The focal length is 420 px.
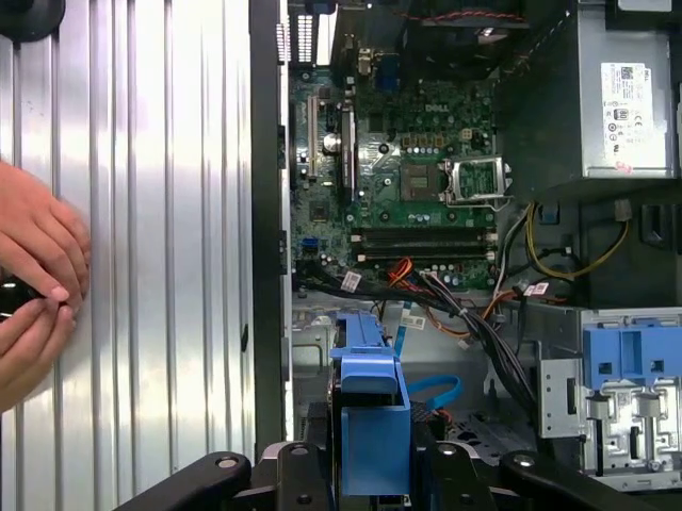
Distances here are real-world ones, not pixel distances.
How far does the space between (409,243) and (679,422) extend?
0.274 m

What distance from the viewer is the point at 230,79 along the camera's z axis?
18.56 inches

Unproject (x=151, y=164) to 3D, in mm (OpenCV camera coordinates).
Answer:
(-205, -105, 461)

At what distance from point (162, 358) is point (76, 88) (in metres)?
0.308

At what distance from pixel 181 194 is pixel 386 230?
22.7 centimetres

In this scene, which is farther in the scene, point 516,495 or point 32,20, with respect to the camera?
point 32,20

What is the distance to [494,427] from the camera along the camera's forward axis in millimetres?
447

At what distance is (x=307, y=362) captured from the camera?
1.533 feet

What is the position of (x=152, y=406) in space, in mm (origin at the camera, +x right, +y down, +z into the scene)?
(-202, 159, 456)

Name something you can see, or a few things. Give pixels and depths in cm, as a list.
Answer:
- ribbed aluminium tabletop [161,213]: 46.1 cm

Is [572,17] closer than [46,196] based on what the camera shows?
Yes

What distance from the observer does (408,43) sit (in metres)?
0.368

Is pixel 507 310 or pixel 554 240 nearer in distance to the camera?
pixel 507 310

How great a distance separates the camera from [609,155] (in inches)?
13.26

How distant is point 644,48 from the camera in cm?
34.3

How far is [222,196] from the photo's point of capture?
46.7cm

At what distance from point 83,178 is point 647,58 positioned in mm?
546

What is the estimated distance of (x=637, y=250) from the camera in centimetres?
39.6
